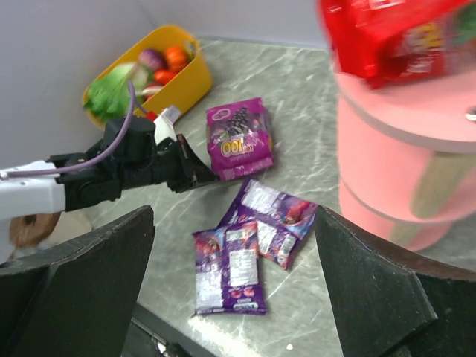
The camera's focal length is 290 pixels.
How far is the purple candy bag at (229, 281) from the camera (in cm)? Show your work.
Real span: about 15.3 cm
Endpoints: (228, 225), (231, 312)
Span in the image = sqrt((231 - 228)^2 + (312 - 225)^2) = 87 px
Depth = focal length * real span / span in the image = 290 * 15.3 / 87 = 51.0 cm
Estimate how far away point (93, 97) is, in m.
0.650
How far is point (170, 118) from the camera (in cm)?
55.0
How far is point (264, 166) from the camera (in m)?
0.601
